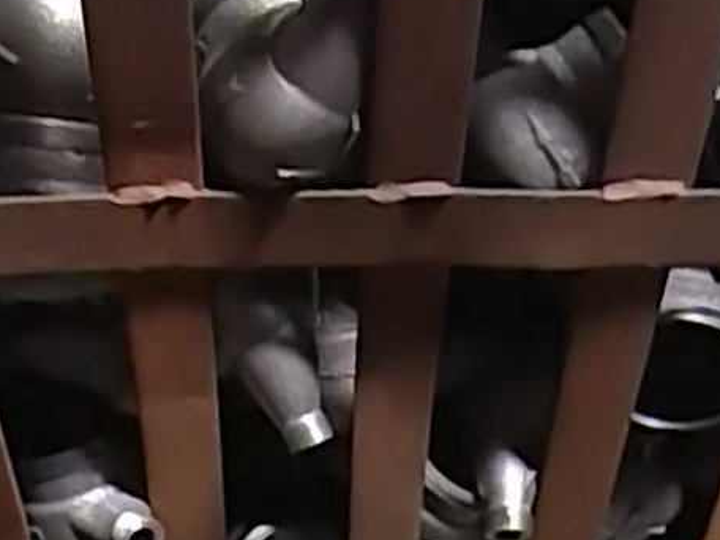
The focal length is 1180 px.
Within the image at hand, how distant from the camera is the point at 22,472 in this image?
2.056ft

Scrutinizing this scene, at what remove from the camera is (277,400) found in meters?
0.577

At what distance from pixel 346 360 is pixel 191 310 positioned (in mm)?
99

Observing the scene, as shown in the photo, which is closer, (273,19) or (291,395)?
(273,19)

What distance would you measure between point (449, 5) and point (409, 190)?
93 mm

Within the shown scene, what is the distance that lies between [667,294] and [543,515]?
13.9 cm

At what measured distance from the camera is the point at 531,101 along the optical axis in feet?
1.688

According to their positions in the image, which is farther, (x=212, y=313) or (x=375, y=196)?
(x=212, y=313)

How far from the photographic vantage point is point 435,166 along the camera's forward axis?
50.7 centimetres

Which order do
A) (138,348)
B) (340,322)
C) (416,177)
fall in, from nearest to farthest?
(416,177) < (138,348) < (340,322)

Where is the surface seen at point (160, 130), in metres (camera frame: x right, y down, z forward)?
(-0.083, -0.057, 0.491)

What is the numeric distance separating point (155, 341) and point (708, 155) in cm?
26.3

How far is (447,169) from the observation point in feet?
1.667

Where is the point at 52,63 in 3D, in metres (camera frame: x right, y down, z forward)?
(-0.134, -0.089, 0.517)

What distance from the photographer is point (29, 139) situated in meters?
0.522

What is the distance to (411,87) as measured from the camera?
478 mm

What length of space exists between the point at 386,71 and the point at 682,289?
204 mm

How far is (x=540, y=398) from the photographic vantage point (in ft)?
2.101

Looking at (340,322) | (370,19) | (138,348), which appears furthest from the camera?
(340,322)

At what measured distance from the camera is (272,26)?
1.646 ft

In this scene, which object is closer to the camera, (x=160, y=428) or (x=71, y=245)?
(x=71, y=245)

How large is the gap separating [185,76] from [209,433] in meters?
0.190

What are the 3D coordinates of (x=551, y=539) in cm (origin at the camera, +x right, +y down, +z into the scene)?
(10.5, 14.8, 64.0)
